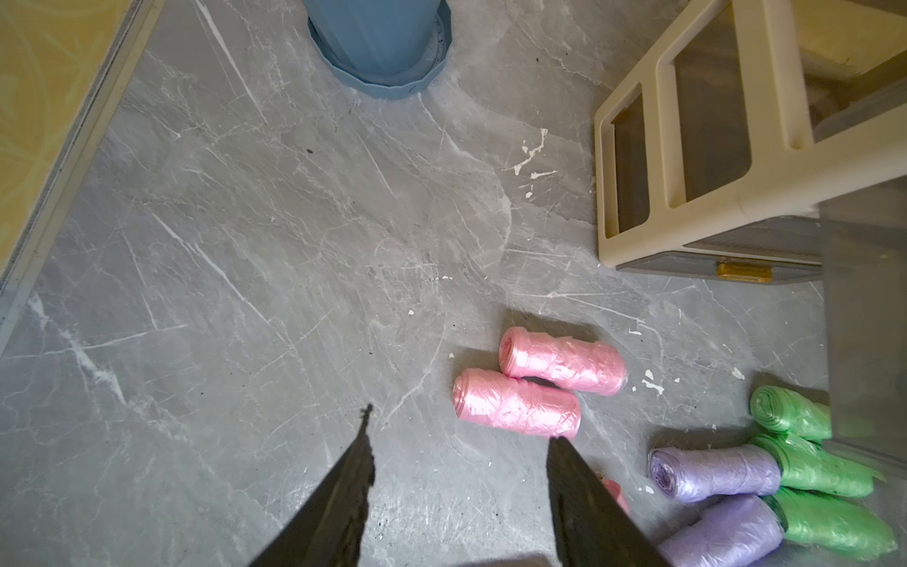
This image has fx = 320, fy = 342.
### Which side edge, left or right, could the green roll @ [782, 410] reach with the shorter sideways trip?
Right

### Which sits closer to the frame's right border: the pink roll @ [502, 402] or the green roll @ [782, 410]?
The green roll

